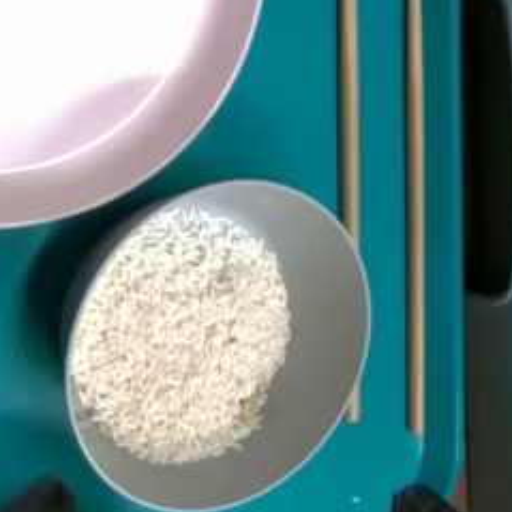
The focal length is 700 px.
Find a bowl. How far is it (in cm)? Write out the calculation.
Position in the image: (213, 485)
Opposite edges: (217, 185), (217, 508)
Span in pixels = 508 - 185 = 323 px
True span ≈ 11.8 cm
Distance = focal length · true span / span in pixels = 700 · 11.8 / 323 = 25.6 cm
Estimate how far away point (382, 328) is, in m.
0.340
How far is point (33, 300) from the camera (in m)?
0.250
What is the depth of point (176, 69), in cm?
25.2
